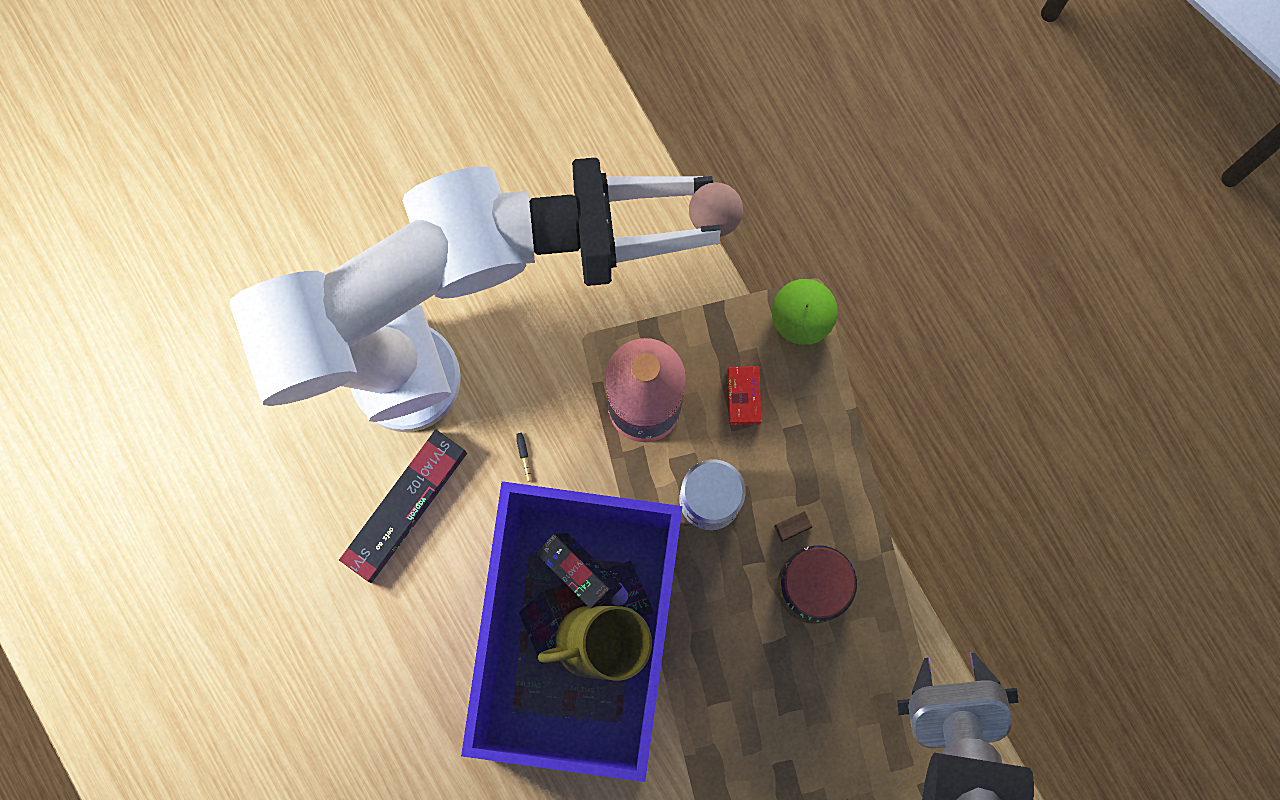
Q: What's the z-distance of the block @ (793, 526) from the camera in metres? Leave out the unit.
A: 2.53
Q: Find the depth of the box @ (403, 506). Use metres. Leave out the unit.
A: 2.52
Q: So how far away from us is the spot at pixel (586, 718) in this picture in metres? Leave out the unit.
A: 2.51
Q: What depth does the camera see the spot at pixel (574, 525) at in metres? Leave out the unit.
A: 2.55
Q: I'd like to know the distance between the block @ (793, 526) and the box @ (403, 506). Use metres. Leave out the unit.
A: 0.46
Q: What is the depth value of the spot at pixel (614, 626) in metres? Leave out the unit.
A: 2.41
Q: dist the spot at pixel (614, 626) to the spot at pixel (685, 201) in metres? Leave out the unit.
A: 0.54
Q: Depth of the jar @ (817, 584) from the viewer in metres? Leave out the unit.
A: 2.45
